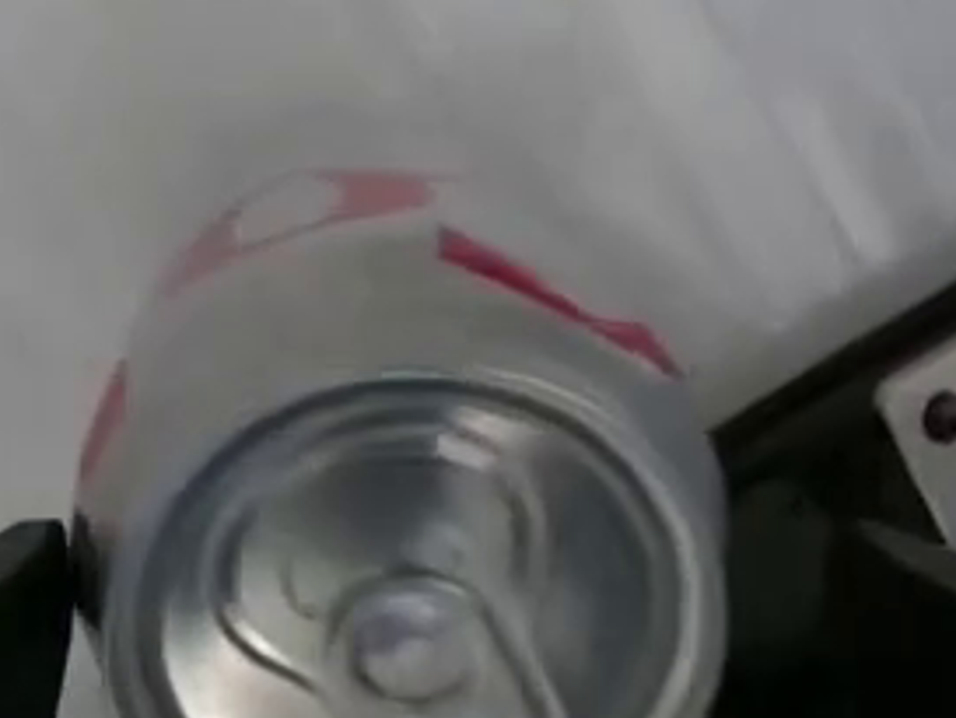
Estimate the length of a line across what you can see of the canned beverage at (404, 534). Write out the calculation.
Real size ~ 5.6 cm
Edges: (86, 544), (723, 525)
Size in pixels = sqrt((723 - 86)**2 + (544 - 525)**2) = 637 px
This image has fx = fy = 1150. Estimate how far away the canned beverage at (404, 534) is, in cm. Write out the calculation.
Distance from the camera = focal length * real size / size in pixels = 1150 * 5.6 / 637 = 10.1 cm
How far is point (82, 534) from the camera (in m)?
0.105
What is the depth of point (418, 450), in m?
0.096
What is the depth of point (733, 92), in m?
0.209
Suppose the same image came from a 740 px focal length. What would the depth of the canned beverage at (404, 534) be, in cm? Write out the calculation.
Distance from the camera = focal length * real size / size in pixels = 740 * 5.6 / 637 = 6.5 cm
